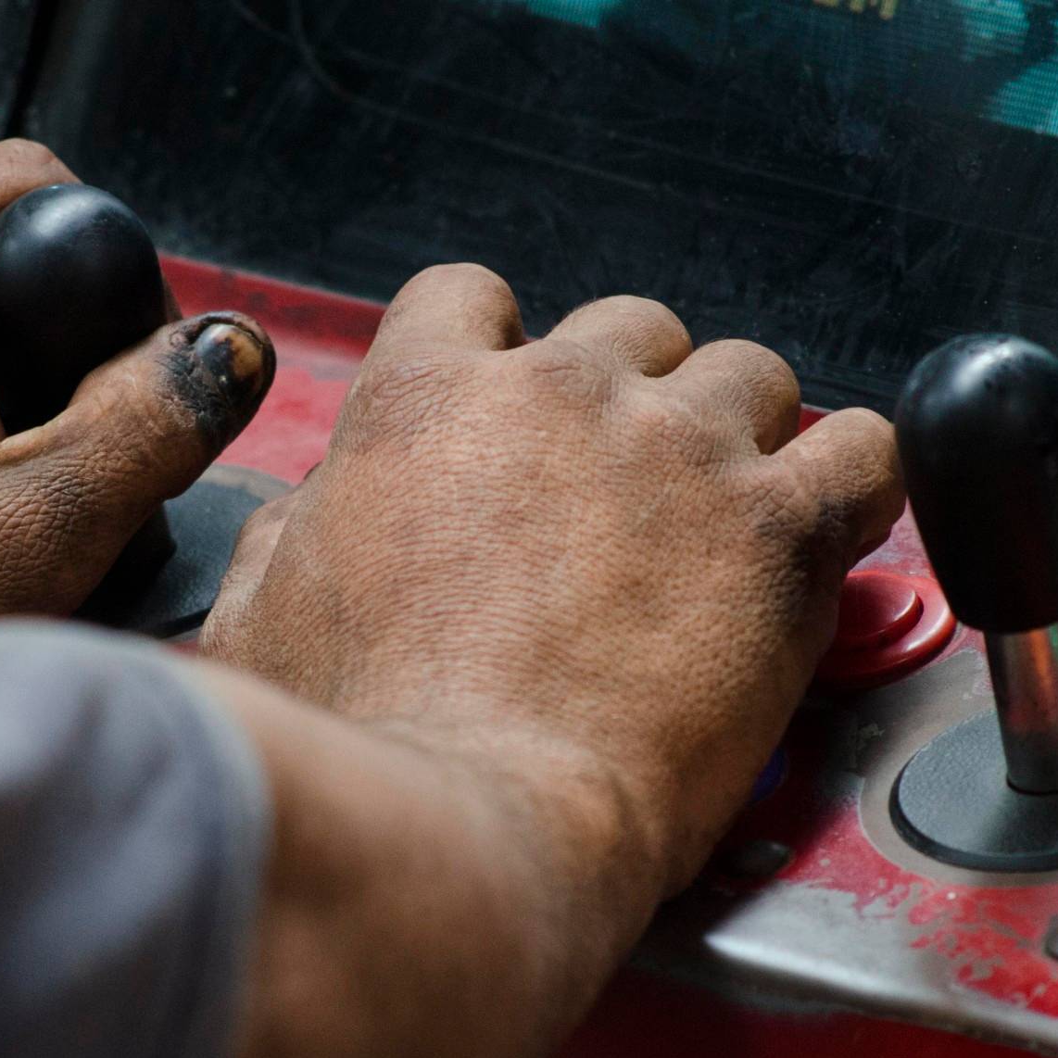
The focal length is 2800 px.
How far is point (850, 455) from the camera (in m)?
0.37
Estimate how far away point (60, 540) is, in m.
0.41
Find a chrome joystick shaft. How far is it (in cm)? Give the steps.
Position in the image: (1039, 709)
Endpoints: (1023, 633), (1053, 792)
Size in the image = √((1053 − 1023)² + (792 − 633)²) = 162 px
Actual size ≈ 2.0 cm
Distance from the camera = focal length × actual size / size in the image = 2800 × 2.0 / 162 = 34.6 cm
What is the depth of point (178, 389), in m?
0.41
